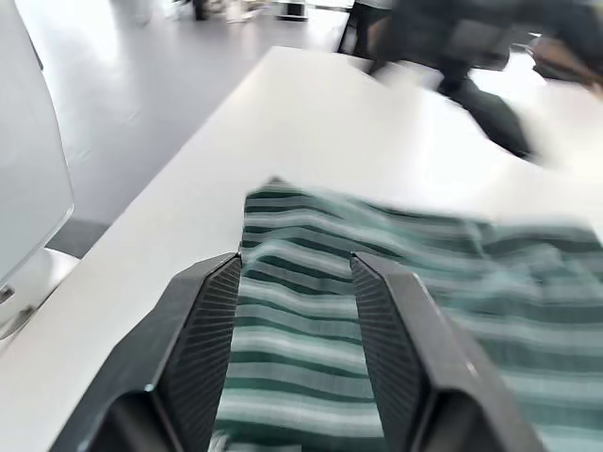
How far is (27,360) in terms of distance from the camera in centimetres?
17.5

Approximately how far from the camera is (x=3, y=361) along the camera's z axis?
0.173 meters

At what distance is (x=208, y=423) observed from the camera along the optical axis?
0.224ft

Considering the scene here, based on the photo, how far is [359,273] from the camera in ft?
0.286

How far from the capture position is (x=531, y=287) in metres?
0.221

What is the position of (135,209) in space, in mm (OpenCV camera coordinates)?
(-156, -31, 273)

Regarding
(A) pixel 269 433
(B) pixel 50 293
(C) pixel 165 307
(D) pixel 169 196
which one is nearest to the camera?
(C) pixel 165 307

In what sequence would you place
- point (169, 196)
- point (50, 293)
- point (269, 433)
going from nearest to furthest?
1. point (269, 433)
2. point (50, 293)
3. point (169, 196)

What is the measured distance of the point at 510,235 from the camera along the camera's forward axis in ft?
0.862

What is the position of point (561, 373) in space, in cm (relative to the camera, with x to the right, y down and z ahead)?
(16.6, 8.3, 18.0)

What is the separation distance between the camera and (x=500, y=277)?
22.9 cm

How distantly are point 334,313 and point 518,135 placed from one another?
156mm

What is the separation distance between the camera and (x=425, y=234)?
265 millimetres

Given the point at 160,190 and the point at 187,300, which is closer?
the point at 187,300

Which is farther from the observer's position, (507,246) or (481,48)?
(507,246)

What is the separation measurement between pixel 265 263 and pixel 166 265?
80 millimetres

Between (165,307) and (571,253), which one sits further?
(571,253)

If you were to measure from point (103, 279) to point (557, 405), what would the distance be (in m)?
0.316

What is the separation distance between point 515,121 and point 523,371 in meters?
0.154

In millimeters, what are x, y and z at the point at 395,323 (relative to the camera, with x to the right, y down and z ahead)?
(20, 17, 61)

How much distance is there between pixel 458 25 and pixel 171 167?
0.286 meters

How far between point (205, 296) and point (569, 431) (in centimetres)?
21.9

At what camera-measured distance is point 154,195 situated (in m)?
0.287
